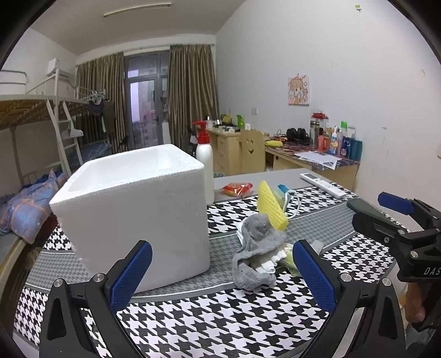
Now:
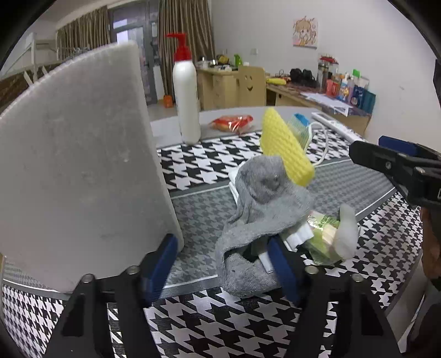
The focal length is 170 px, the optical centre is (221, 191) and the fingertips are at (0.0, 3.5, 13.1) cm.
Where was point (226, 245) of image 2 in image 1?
[238, 257]
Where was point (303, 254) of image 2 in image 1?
[284, 270]
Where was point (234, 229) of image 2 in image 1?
[242, 252]
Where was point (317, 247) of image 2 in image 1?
[291, 265]
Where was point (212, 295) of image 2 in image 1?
[228, 293]
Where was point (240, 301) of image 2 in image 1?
[245, 296]
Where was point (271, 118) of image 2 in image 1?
[263, 189]
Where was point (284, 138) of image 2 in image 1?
[270, 202]
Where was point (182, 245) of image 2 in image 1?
[209, 266]
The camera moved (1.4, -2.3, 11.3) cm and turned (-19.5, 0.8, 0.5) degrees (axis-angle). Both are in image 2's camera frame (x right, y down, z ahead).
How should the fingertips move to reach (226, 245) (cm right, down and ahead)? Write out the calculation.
Match in image 1: (238, 257)
Lens distortion: too large to triangulate
Estimated depth ≈ 10.4 cm
Right of the camera = (x − centre x) × depth / focal length = (226 − 221) × 10.4 / 170 = 0.3 cm
Down from the camera = (y − centre y) × depth / focal length = (245 − 191) × 10.4 / 170 = 3.3 cm
Offset = (right, down, depth) − fingertips = (0.3, 3.3, 10.4) − (0.0, 3.5, 13.1) = (0.3, -0.2, -2.7) cm
If I closed now, would that point be between the fingertips? maybe
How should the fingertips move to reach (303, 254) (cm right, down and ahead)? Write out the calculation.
Match in image 1: (284, 270)
Lens distortion: too large to triangulate
Estimated depth ≈ 14.4 cm
Right of the camera ≈ 8.0 cm
Down from the camera ≈ 6.1 cm
Offset = (right, down, depth) − fingertips = (8.0, 6.1, 14.4) − (0.0, 3.5, 13.1) = (8.0, 2.6, 1.3) cm
If I closed now, would that point be between the fingertips? no
